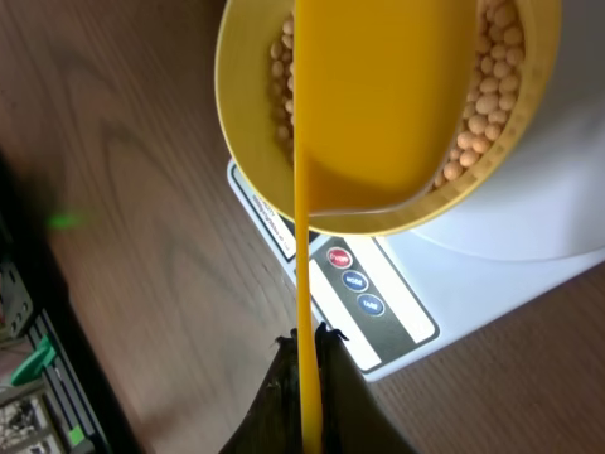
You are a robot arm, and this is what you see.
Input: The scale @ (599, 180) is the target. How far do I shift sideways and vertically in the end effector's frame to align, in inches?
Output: right by 4.0 in, up by 1.1 in
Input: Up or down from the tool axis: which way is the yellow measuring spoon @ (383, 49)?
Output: up
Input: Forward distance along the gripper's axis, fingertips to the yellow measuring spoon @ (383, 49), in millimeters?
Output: 33 mm
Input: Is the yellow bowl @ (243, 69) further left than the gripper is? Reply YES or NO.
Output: YES
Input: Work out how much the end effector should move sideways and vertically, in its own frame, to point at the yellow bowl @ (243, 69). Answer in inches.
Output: left by 0.9 in, up by 2.4 in
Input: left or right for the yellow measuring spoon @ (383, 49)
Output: right
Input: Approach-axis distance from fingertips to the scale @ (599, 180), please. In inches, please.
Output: 2.4 in
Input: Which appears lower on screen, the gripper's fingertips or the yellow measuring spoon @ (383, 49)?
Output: the gripper's fingertips
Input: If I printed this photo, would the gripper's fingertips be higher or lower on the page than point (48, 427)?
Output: higher
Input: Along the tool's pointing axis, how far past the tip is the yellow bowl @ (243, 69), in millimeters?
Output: 94 mm
